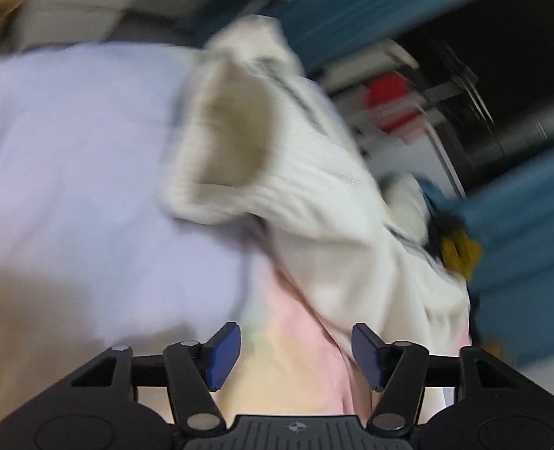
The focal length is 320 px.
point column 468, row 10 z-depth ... 55.6in
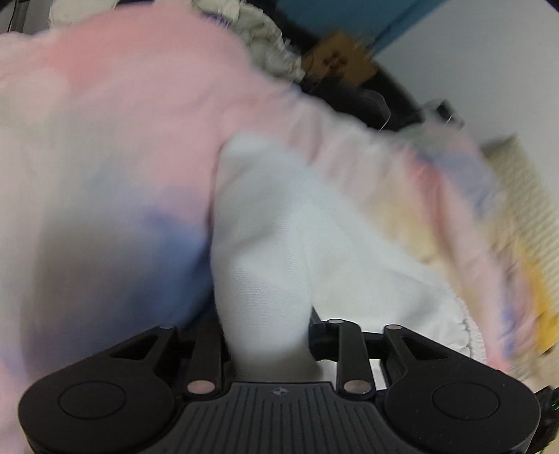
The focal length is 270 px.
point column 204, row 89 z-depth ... 11.1in
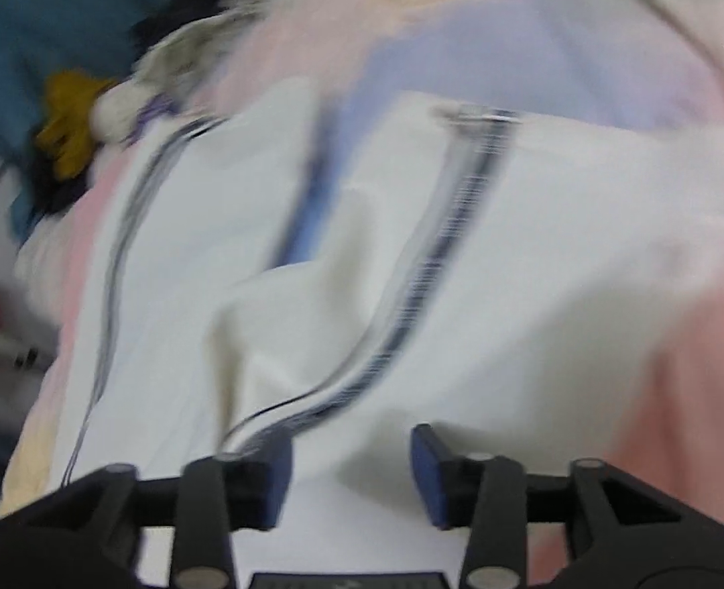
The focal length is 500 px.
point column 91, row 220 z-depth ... 19.4in
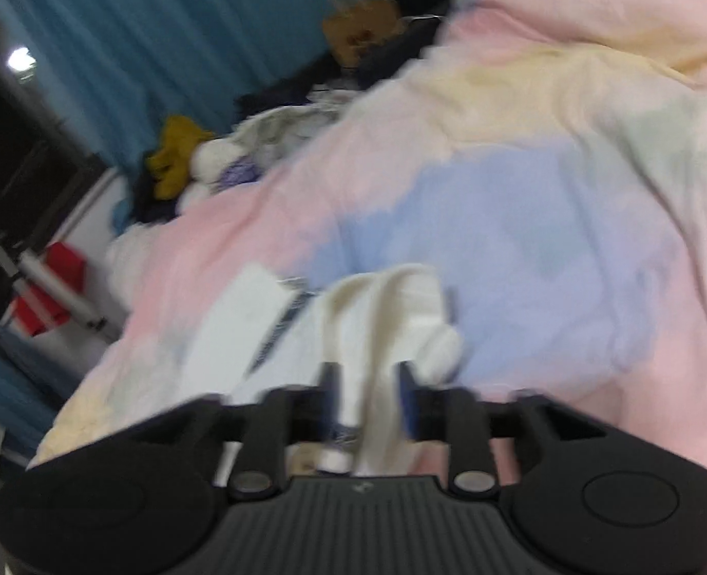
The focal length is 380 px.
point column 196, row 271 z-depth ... 16.0in
